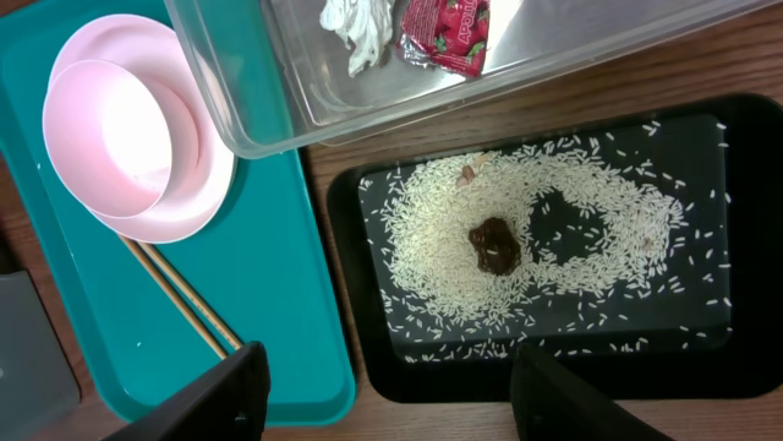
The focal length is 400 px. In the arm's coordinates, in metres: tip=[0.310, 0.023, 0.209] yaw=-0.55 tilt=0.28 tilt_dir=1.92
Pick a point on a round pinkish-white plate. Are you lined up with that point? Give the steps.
Round pinkish-white plate: pixel (124, 38)
Where the gripper would land: (452, 196)
Error right in the image: about -0.270 m
Error up in the image: about 0.118 m
Image right, in the arm's axes = (cos(yaw), sin(yaw)) = (cos(-0.55), sin(-0.55)) = (0.853, -0.523)
Image up, in the arm's axes = (-sin(yaw), cos(yaw)) = (0.523, 0.853)
Move = error right * image right + error up * image up = -0.270 * (0.853, -0.523) + 0.118 * (0.523, 0.853) = (-0.169, 0.242) m
New position = tip + move = (0.310, 0.023) + (-0.169, 0.242) = (0.141, 0.265) m
Distance to move = sqrt((-0.169)^2 + 0.242^2) = 0.295 m
Lined up (within 0.02 m)? 0.295 >= 0.02, so no
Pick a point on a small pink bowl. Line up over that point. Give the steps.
Small pink bowl: pixel (120, 135)
Where the gripper would land: (452, 196)
Error right in the image: about -0.292 m
Error up in the image: about 0.040 m
Image right, in the arm's axes = (cos(yaw), sin(yaw)) = (cos(-0.55), sin(-0.55)) = (0.853, -0.523)
Image up, in the arm's axes = (-sin(yaw), cos(yaw)) = (0.523, 0.853)
Move = error right * image right + error up * image up = -0.292 * (0.853, -0.523) + 0.040 * (0.523, 0.853) = (-0.228, 0.187) m
New position = tip + move = (0.310, 0.023) + (-0.228, 0.187) = (0.082, 0.210) m
Distance to move = sqrt((-0.228)^2 + 0.187^2) = 0.295 m
Lined up before the move (within 0.02 m)? 0.295 >= 0.02, so no
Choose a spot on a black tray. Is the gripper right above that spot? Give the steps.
Black tray: pixel (727, 366)
Where the gripper would land: (452, 196)
Error right in the image: about 0.194 m
Error up in the image: about -0.110 m
Image right, in the arm's axes = (cos(yaw), sin(yaw)) = (cos(-0.55), sin(-0.55)) = (0.853, -0.523)
Image up, in the arm's axes = (-sin(yaw), cos(yaw)) = (0.523, 0.853)
Move = error right * image right + error up * image up = 0.194 * (0.853, -0.523) + (-0.110) * (0.523, 0.853) = (0.108, -0.195) m
New position = tip + move = (0.310, 0.023) + (0.108, -0.195) = (0.418, -0.172) m
Distance to move = sqrt(0.108^2 + (-0.195)^2) = 0.223 m
Lined up (within 0.02 m)? 0.223 >= 0.02, so no
